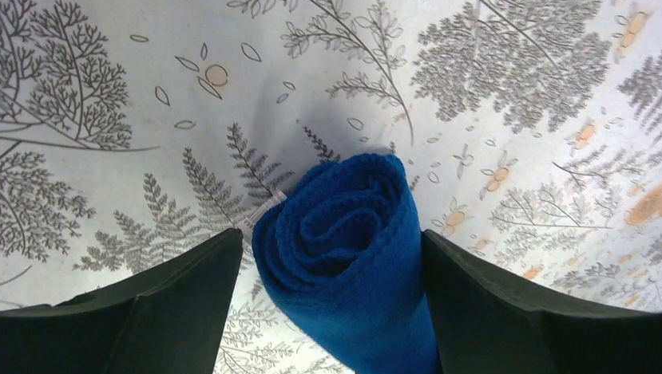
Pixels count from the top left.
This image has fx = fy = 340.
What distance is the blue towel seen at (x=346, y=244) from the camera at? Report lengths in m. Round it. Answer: ~0.14 metres.
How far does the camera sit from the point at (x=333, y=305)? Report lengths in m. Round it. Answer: ~0.13 metres.
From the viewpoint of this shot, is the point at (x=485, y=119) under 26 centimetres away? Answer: Yes.
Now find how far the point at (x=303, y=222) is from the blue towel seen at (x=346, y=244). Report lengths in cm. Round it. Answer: ~2 centimetres.
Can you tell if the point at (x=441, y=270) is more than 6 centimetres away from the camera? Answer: Yes.
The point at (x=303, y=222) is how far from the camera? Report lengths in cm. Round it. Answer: ~14 centimetres.
